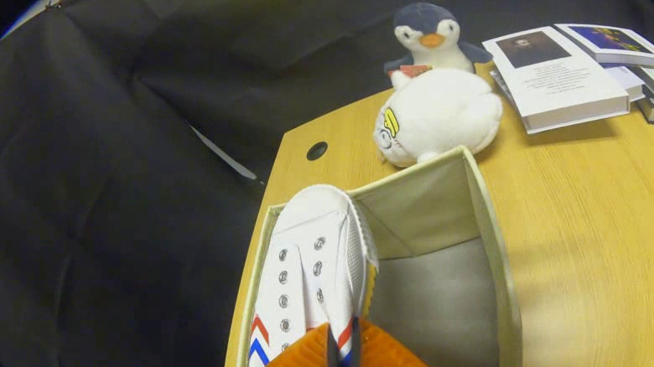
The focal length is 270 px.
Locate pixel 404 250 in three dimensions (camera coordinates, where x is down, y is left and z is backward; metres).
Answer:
(0.088, -0.091, -0.303)

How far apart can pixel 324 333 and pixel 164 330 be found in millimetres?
756

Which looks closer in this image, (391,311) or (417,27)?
(391,311)

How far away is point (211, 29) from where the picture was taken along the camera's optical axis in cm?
55.6

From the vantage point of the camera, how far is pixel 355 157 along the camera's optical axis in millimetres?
532

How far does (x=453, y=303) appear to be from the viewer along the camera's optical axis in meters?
0.252

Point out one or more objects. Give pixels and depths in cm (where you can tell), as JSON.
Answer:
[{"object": "wooden table", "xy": [594, 240]}, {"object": "white sneaker", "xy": [310, 266], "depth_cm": 15.0}, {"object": "open storage box", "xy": [495, 240]}]

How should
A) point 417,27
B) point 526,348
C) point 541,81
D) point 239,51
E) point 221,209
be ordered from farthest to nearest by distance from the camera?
point 221,209 → point 239,51 → point 417,27 → point 541,81 → point 526,348

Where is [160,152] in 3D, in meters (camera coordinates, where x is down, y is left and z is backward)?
(-0.124, 0.499, -0.718)

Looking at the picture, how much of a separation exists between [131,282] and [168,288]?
0.117 meters

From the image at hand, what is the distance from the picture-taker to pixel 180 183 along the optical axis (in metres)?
0.755

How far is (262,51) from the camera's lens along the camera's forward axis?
614 mm

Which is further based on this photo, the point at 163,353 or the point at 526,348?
the point at 163,353

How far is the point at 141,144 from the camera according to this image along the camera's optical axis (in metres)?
0.671

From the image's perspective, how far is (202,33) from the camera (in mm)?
565

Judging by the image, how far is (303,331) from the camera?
12.3cm

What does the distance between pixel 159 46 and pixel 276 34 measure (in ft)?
1.168

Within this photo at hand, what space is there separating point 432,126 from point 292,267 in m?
0.267
